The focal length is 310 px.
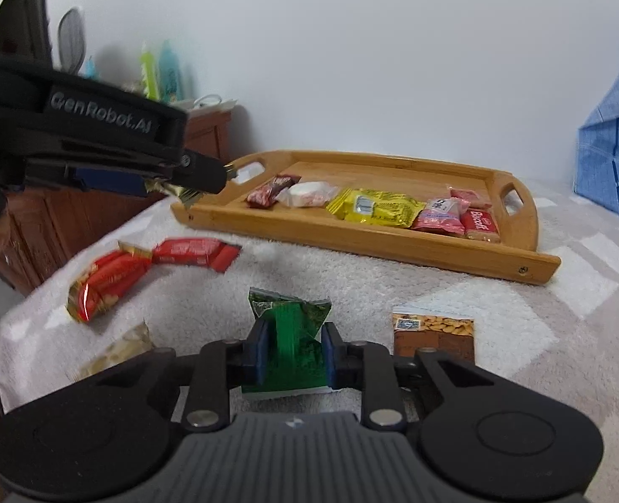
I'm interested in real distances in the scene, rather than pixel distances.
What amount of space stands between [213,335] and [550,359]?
22.8 cm

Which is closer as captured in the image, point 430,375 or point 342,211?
point 430,375

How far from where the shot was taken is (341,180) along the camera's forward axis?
41.4cm

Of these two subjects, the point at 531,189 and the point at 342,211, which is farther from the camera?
the point at 531,189

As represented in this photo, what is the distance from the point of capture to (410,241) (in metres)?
0.24

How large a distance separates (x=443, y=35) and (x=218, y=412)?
0.70 meters

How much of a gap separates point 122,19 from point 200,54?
401 mm

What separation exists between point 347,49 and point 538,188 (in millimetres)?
476

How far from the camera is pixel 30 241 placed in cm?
41.9

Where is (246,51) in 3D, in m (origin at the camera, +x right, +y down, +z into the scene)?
(-0.151, -0.496, 0.654)

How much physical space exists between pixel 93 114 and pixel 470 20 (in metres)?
0.69

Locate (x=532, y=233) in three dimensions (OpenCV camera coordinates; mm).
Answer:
(190, -15, 218)

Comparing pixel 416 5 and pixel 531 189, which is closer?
pixel 531 189

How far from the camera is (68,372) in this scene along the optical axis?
17.3 cm

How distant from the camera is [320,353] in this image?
0.414ft

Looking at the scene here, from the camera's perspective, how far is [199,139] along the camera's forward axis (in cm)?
61.1

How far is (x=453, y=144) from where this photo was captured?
602 millimetres

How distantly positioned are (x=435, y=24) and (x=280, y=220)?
56.0 cm

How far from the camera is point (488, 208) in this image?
0.32 metres

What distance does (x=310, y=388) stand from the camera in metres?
0.12

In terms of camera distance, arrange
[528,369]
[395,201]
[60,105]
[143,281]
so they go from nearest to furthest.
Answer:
1. [60,105]
2. [528,369]
3. [143,281]
4. [395,201]

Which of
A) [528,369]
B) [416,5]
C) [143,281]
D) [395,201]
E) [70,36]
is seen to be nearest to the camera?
[528,369]

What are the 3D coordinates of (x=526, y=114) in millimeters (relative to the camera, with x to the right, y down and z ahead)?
(460, -285, 499)
